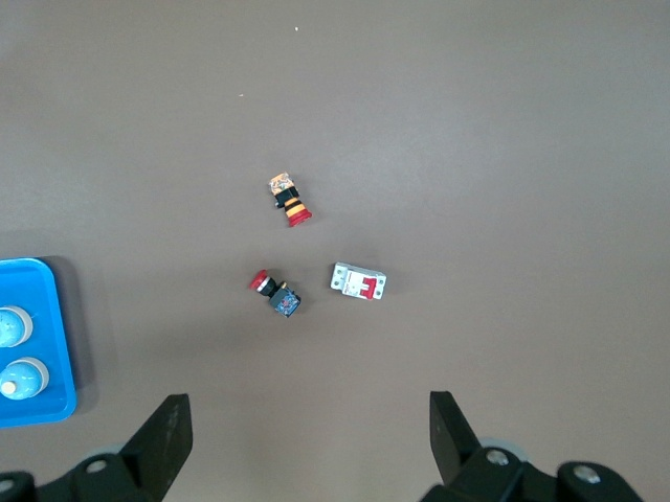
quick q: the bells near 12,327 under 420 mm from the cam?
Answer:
No.
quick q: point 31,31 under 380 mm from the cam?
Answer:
No.
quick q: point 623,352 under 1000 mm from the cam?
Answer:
Yes.
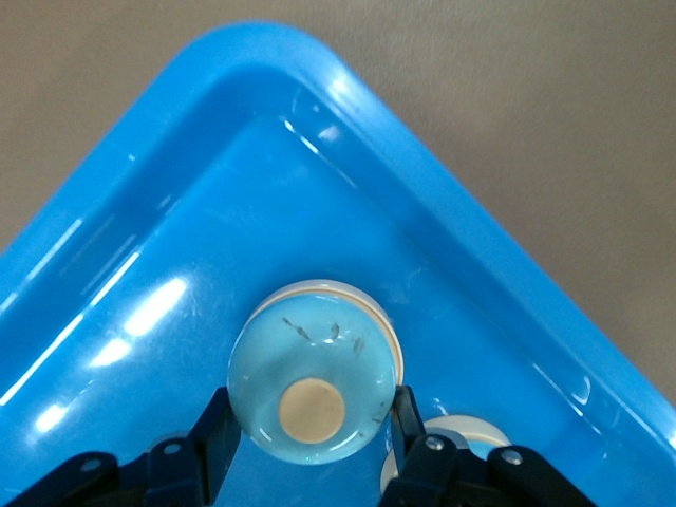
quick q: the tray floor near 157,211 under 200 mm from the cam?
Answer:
Yes.
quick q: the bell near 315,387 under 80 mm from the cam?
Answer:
No.
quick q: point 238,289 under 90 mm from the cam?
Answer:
No.
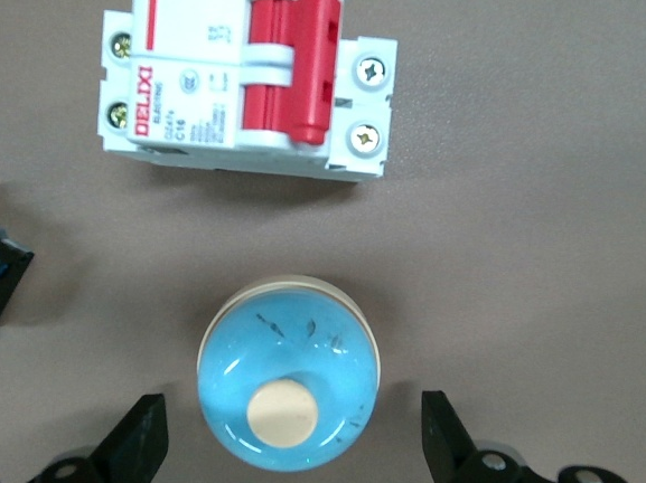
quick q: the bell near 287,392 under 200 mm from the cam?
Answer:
Yes.
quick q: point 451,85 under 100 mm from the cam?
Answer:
No.
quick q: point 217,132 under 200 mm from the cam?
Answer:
Yes.
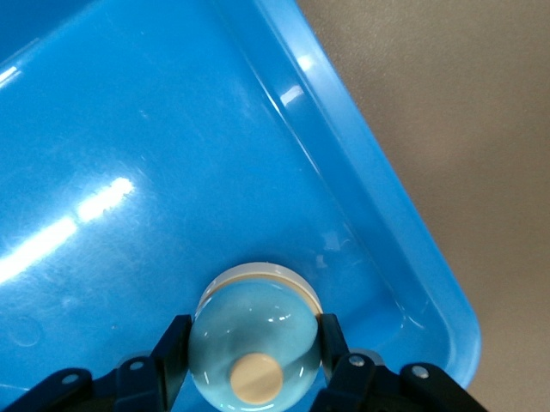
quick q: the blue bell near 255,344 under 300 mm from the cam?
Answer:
Yes.
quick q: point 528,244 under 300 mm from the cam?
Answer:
Yes.
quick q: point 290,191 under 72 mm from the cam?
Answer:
No.
